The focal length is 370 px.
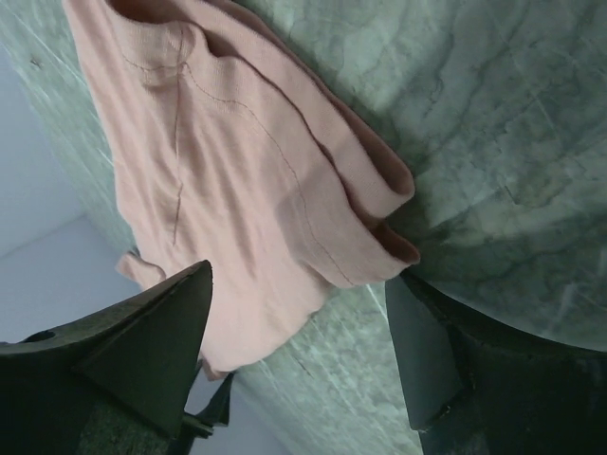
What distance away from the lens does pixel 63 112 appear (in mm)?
383

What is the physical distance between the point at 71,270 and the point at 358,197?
2.730 feet

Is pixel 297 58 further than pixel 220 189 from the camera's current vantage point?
No

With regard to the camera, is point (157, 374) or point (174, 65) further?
point (174, 65)

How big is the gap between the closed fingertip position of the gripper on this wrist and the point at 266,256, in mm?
53

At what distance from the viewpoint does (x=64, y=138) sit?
18.14 inches

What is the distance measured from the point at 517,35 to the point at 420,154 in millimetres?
39

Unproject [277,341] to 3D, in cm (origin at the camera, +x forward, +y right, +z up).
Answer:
(29.3, -2.7, -9.2)

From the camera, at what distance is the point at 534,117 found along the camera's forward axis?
82 millimetres

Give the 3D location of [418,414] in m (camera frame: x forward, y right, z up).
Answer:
(0.103, 0.030, -0.053)

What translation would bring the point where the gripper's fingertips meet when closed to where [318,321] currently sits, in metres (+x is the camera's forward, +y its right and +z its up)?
(0.086, 0.010, -0.042)

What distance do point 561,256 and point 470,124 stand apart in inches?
1.65

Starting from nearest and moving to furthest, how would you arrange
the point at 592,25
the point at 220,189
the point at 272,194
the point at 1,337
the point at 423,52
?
the point at 592,25 → the point at 423,52 → the point at 272,194 → the point at 220,189 → the point at 1,337

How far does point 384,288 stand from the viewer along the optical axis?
6.40 inches

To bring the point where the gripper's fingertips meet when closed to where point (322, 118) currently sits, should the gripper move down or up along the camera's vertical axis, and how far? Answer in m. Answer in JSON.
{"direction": "up", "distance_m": 0.052}

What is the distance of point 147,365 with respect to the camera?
3.60 inches

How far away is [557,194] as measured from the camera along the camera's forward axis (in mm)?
88

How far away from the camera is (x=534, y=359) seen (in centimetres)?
5.0

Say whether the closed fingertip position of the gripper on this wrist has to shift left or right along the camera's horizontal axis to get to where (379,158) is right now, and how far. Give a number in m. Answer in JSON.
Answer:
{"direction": "right", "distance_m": 0.026}

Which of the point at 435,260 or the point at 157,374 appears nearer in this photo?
the point at 157,374

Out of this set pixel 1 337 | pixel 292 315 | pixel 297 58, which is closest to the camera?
pixel 297 58

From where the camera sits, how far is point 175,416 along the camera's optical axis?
110 millimetres

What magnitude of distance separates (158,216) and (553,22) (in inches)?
9.10

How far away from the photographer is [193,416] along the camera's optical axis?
58.3cm

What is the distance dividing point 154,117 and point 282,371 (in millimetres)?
296

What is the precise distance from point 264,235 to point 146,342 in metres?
0.105

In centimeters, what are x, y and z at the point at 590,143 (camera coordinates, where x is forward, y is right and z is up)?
(7.7, 5.8, 1.7)
